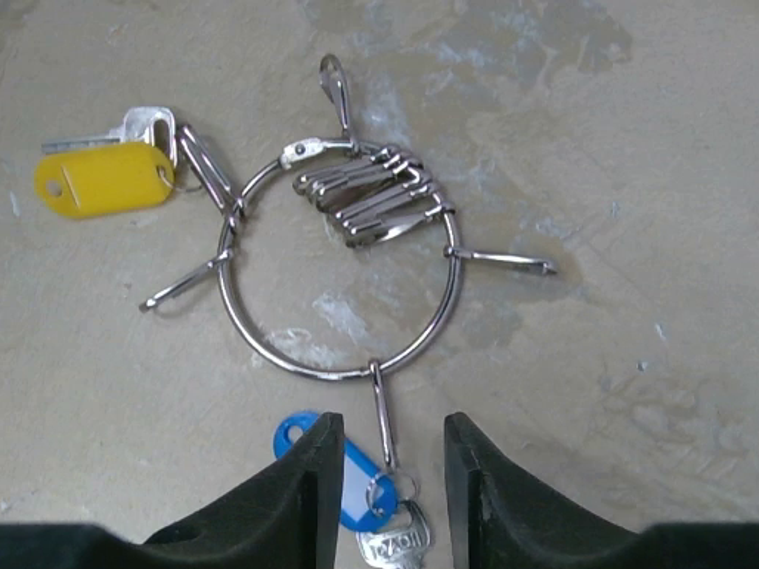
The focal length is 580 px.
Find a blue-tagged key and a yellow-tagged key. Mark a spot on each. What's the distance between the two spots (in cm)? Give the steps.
Blue-tagged key: at (361, 469), depth ≈ 19.5 cm
Yellow-tagged key: at (124, 176), depth ≈ 19.9 cm
Difference in the image plane ≈ 13.0 cm
Depth difference = 19.9 - 19.5 = 0.4 cm
Total distance = sqrt(difference in the image plane^2 + depth difference^2) = sqrt(13.0^2 + 0.4^2) = 13.0 cm
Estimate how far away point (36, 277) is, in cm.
20.9
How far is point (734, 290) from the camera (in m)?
0.19
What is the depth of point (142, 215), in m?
0.21
